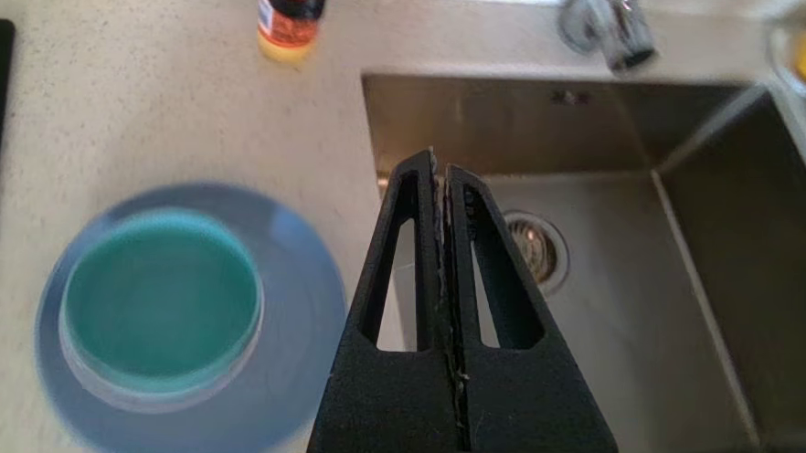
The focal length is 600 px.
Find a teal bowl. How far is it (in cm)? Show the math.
Position in the image: (161, 313)
Edge pixels: (81, 384), (240, 243)
Size in the image = sqrt((240 - 81)^2 + (384 - 243)^2) = 213 px
Actual size ≈ 13.4 cm
Depth = focal length * actual size / size in the image = 600 * 13.4 / 213 = 37.7 cm
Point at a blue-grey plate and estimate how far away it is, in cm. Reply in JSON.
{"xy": [214, 435], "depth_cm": 38.8}
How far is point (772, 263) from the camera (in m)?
0.72
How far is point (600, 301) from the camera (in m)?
0.77
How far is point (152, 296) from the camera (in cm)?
38.7
